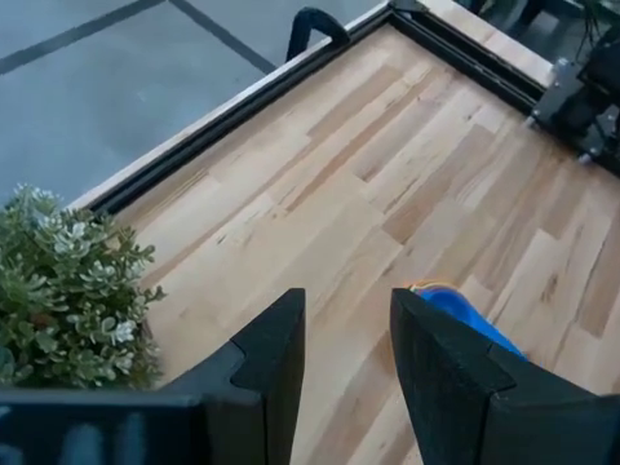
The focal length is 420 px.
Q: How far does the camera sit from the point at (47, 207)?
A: 26.6 centimeters
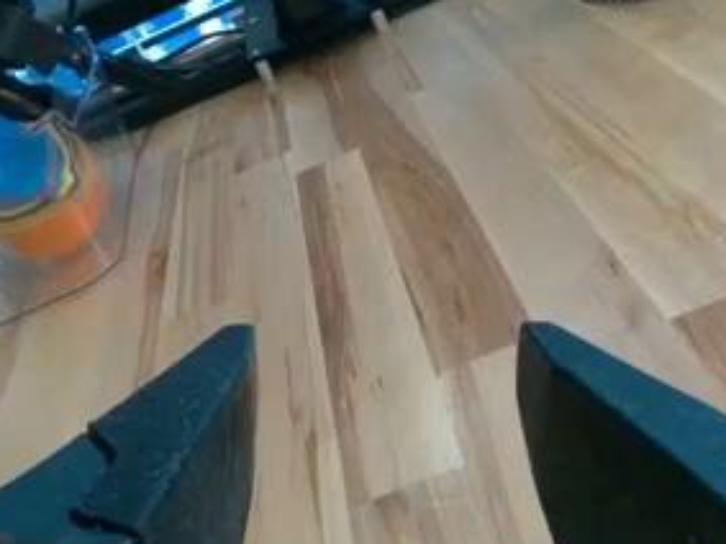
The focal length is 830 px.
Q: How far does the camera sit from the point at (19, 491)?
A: 6.4 centimeters
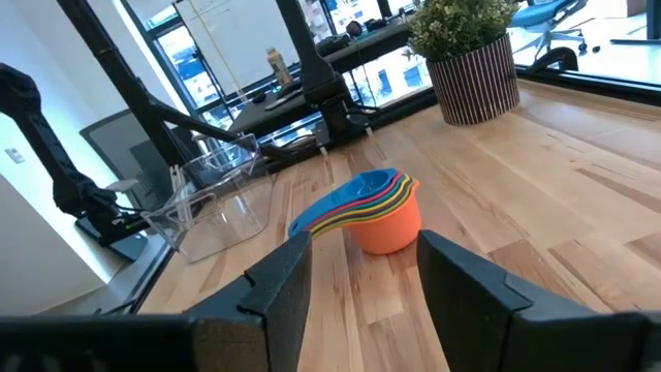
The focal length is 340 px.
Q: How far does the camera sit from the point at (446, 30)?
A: 49.3 centimeters
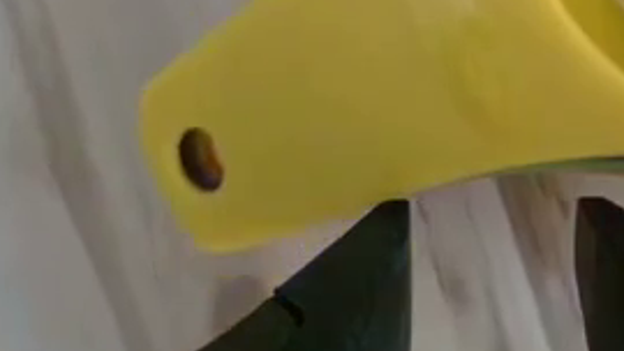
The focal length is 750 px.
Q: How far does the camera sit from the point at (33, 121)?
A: 19.0 centimeters
